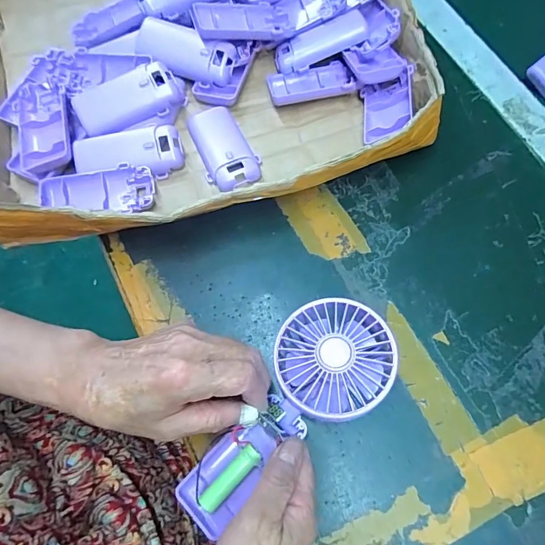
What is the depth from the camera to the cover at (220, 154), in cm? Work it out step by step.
Edge pixels: (208, 108), (242, 186)
Real size across the line of sight ≈ 7.7 cm
Apparent size = sqrt((242 - 208)^2 + (186 - 108)^2) = 85 px
Focal length ≈ 410 px
Depth = focal length * real size / apparent size = 410 * 7.7 / 85 = 37.1 cm
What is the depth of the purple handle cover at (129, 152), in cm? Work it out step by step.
Edge pixels: (73, 161), (183, 149)
Real size across the line of sight ≈ 9.9 cm
Apparent size = sqrt((183 - 73)^2 + (161 - 149)^2) = 111 px
Depth = focal length * real size / apparent size = 410 * 9.9 / 111 = 36.6 cm
